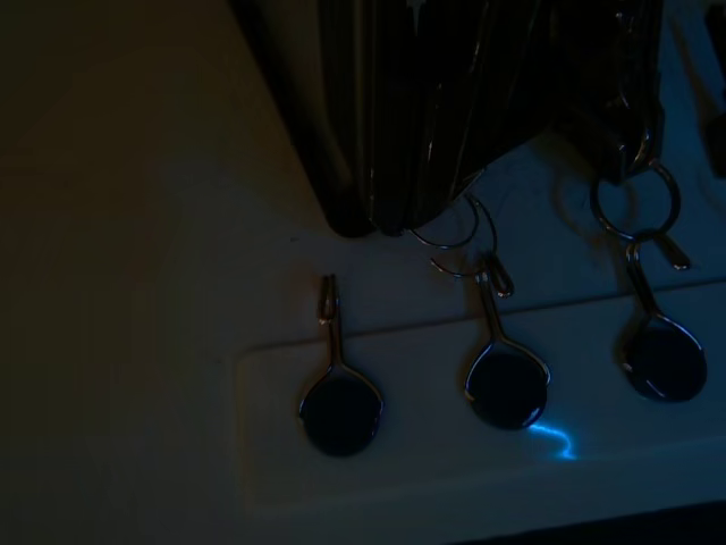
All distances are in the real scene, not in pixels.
- How much distance lies between the spot at pixel x=427, y=263 and the spot at pixel x=497, y=429, point to point?
- 4.6 cm
- Let me check the distance from the spot at pixel x=278, y=424 to the spot at pixel x=385, y=344.
- 3.3 cm
- how far is it the spot at pixel x=364, y=127 to the spot at pixel x=359, y=499
- 8.7 cm
- Estimate how far from the lens the spot at pixel x=364, y=127 is.
- 7.5 cm
- how far away is the spot at pixel x=278, y=424 from the camera in this shot
- 11.2 cm
- What's the distance to the spot at pixel x=234, y=274 from the camera position?
- 12.0 cm
- Can you tell how far the spot at pixel x=427, y=263 is from the camera?
- 12.0 cm
